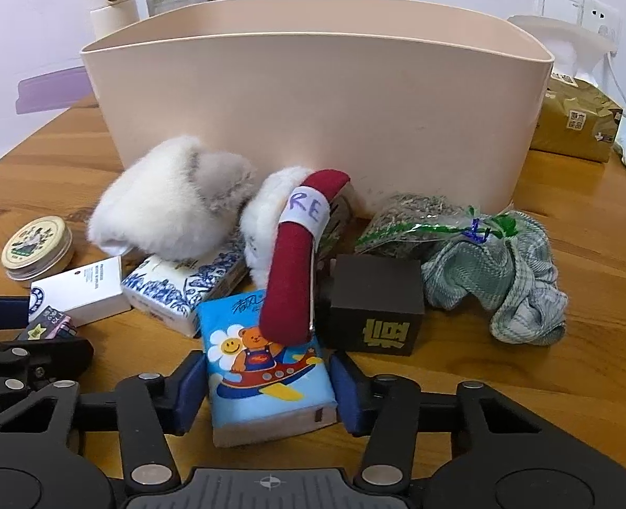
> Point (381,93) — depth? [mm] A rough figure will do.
175 millimetres from the camera.
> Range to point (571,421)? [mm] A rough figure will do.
About 145 millimetres from the camera.
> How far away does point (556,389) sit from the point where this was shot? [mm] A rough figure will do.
Roughly 159 millimetres from the viewpoint.
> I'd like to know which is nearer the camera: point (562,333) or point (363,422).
It looks like point (363,422) is nearer.
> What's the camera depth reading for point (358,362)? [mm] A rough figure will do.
175 millimetres.
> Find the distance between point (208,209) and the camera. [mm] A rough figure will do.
Approximately 166 millimetres.
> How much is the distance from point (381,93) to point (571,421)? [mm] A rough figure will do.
It comes to 182 millimetres.
